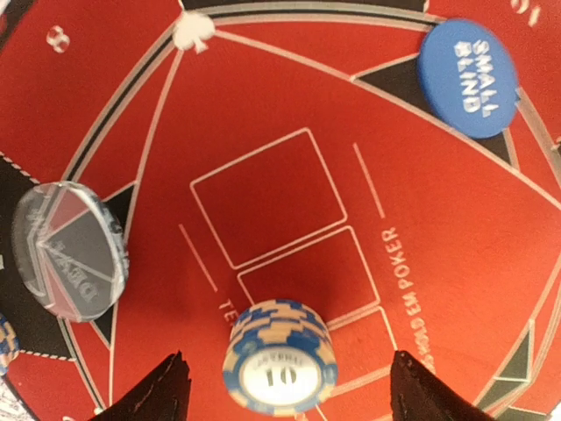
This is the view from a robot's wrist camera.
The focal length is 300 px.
the mat near 289,188 depth estimate	10.1 centimetres
pixel 122,136 camera depth	9.6 centimetres
lens-to-pixel 389,101 distance	9.5 centimetres
direct distance the mat near 289,188–pixel 398,166	4.0 centimetres
